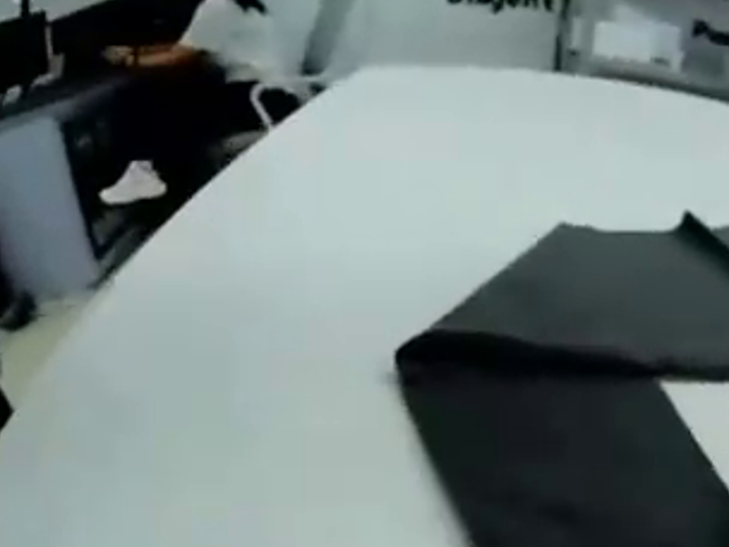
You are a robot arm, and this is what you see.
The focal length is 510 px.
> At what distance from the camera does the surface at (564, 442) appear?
152 mm
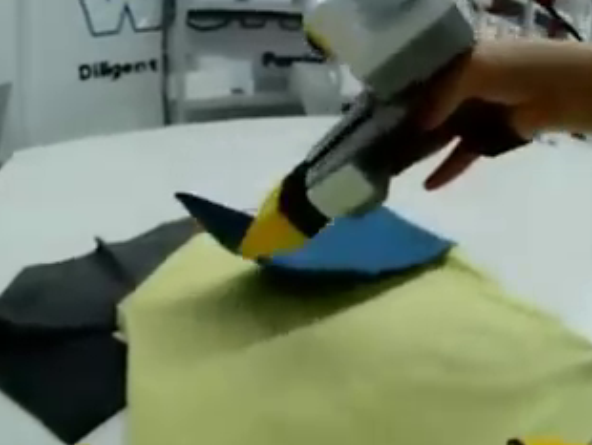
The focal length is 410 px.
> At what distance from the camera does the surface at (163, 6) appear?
2347 mm
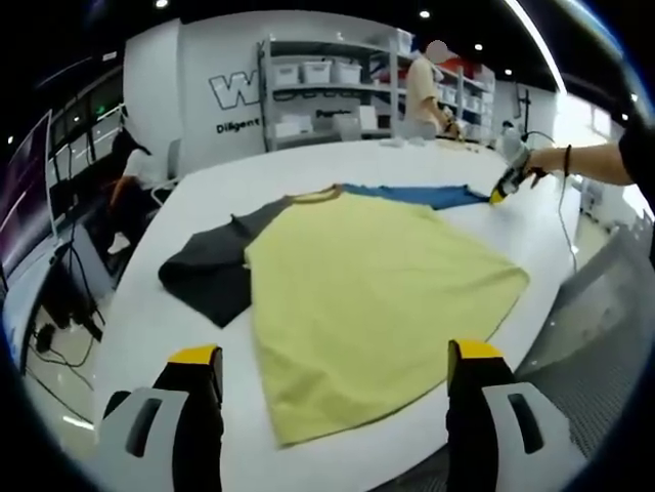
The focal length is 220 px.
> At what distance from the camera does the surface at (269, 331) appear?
198 mm
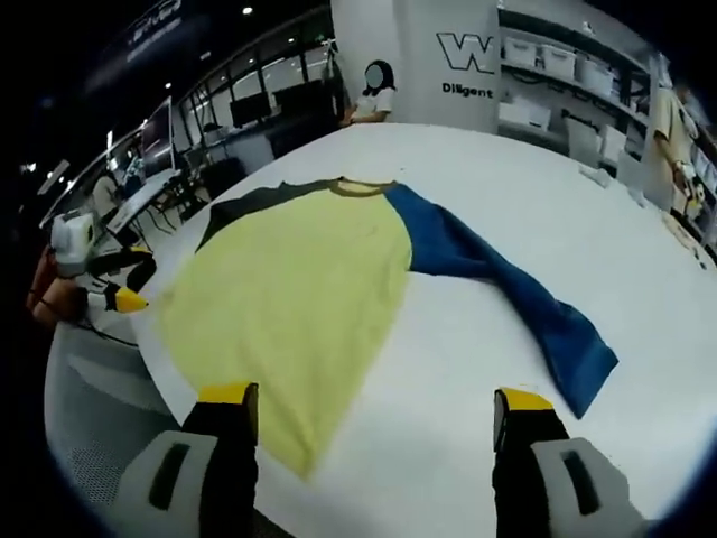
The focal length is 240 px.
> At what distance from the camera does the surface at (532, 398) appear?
79 mm
